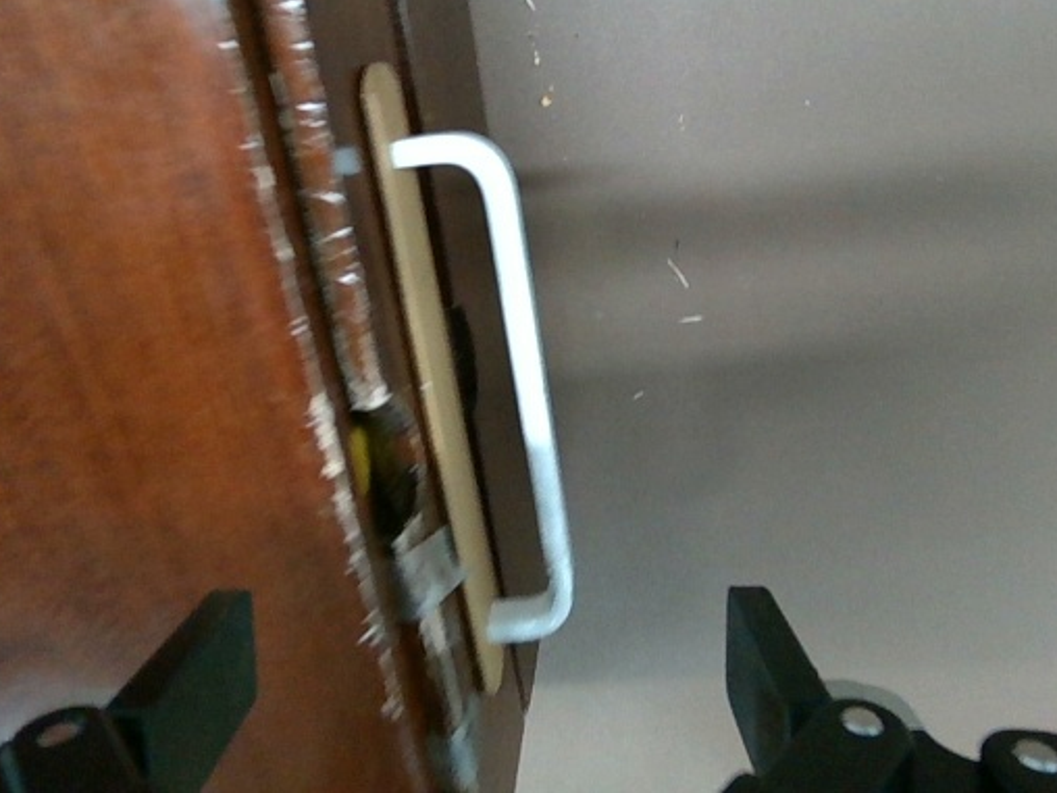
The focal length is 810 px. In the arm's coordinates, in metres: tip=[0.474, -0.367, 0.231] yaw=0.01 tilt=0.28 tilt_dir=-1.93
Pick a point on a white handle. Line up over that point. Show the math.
White handle: at (527, 617)
Going straight down, the gripper lands at: (533, 416)
Offset right in the image ~ -0.004 m
Offset up in the image ~ -0.074 m
Image right, in the arm's axes = (cos(yaw), sin(yaw)) = (cos(0.01), sin(0.01)) = (1.000, 0.010)
Image up, in the arm's axes = (-sin(yaw), cos(yaw)) = (-0.010, 1.000)
Move = offset right * image right + offset up * image up = -0.004 * (1.000, 0.010) + (-0.074) * (-0.010, 1.000) = (-0.003, -0.074) m
New position = tip + move = (0.474, -0.367) + (-0.003, -0.074) = (0.471, -0.441) m
Distance to move = sqrt((-0.003)**2 + (-0.074)**2) = 0.074 m
Lined up before moving (within 0.02 m)? 0.074 >= 0.02, so no
